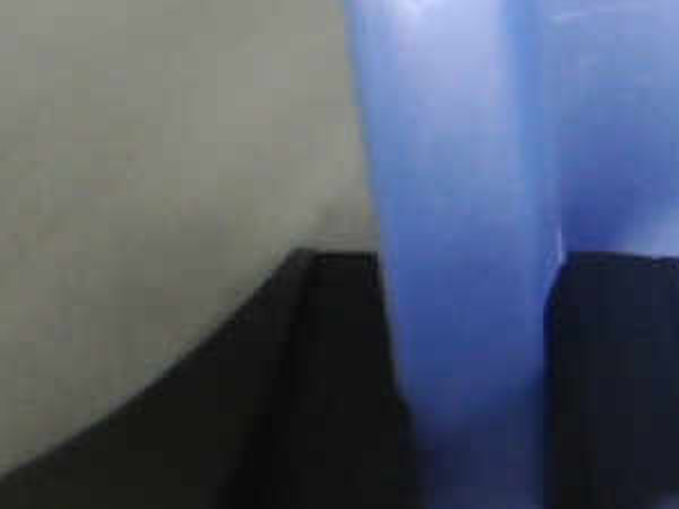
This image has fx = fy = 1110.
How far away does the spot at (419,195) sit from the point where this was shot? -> 0.088 metres
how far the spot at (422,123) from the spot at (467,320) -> 0.017 metres
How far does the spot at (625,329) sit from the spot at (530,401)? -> 0.010 metres
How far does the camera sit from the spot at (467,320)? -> 0.091 metres
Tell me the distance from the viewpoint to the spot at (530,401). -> 0.095 metres
